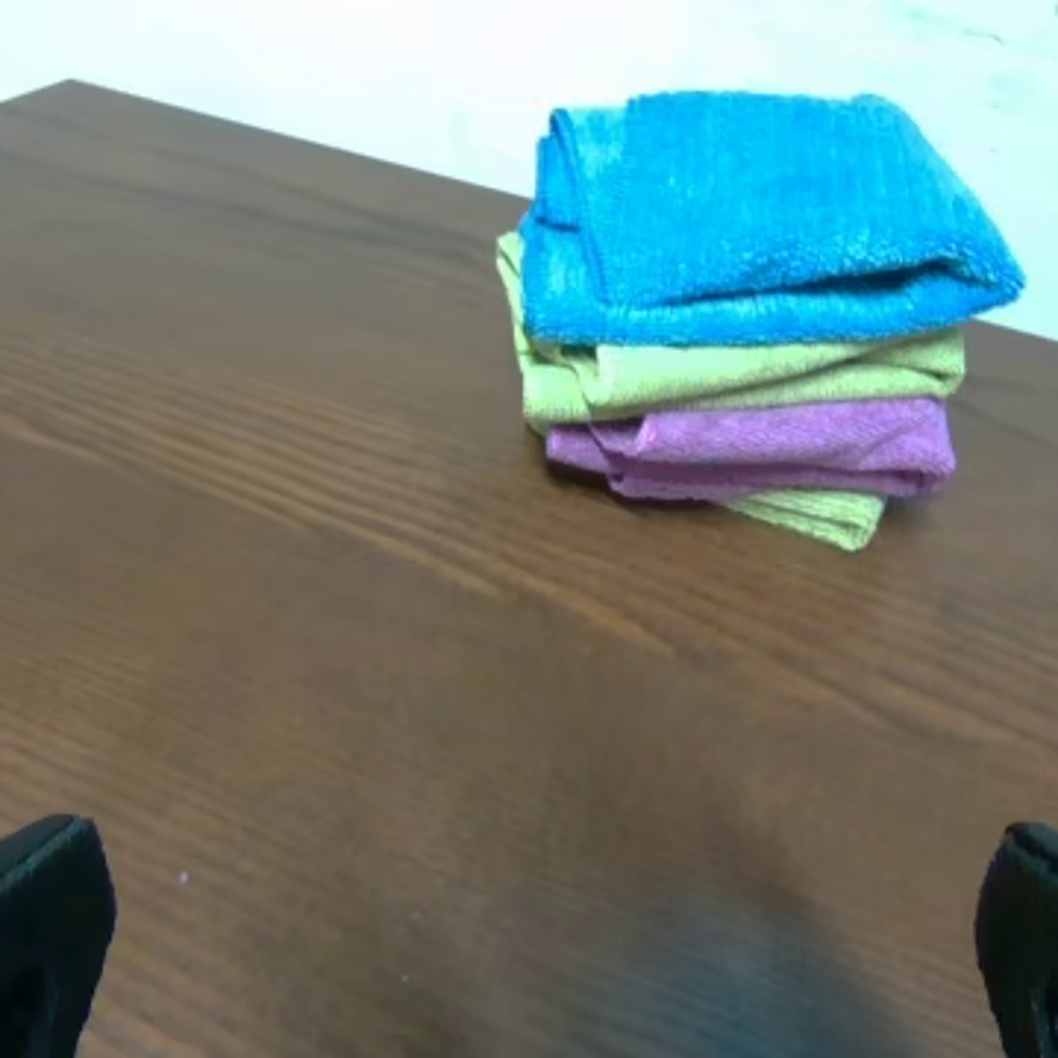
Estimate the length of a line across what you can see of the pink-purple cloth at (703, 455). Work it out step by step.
Physical size ≈ 14.5 cm
Opposite edges: (560, 462), (950, 445)
Size in pixels = √((950 − 560)² + (462 − 445)²) = 390 px
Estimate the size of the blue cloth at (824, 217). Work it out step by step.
Physical size ≈ 16.1 cm
Opposite edges: (524, 217), (988, 217)
Size in pixels = 988 − 524 = 464 px
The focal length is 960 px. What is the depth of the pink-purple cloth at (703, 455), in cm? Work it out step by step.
Distance = focal length × physical size / size in pixels = 960 × 14.5 / 390 = 35.7 cm
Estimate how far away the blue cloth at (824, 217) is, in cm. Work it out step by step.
Distance = focal length × physical size / size in pixels = 960 × 16.1 / 464 = 33.3 cm
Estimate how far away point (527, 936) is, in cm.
24.6
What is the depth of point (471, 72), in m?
0.62
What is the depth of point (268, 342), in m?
0.45
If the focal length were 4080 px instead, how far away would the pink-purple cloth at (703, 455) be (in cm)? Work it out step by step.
Distance = focal length × physical size / size in pixels = 4080 × 14.5 / 390 = 151.7 cm
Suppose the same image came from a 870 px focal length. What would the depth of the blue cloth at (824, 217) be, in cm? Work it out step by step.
Distance = focal length × physical size / size in pixels = 870 × 16.1 / 464 = 30.2 cm
